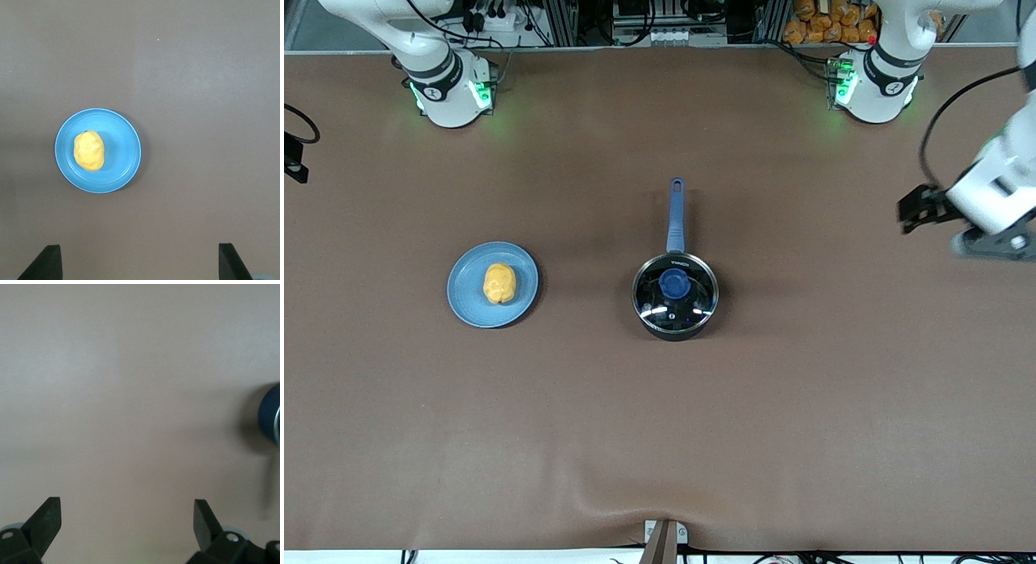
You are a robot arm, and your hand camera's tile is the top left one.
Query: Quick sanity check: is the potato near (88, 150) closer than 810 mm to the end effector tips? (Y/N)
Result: Y
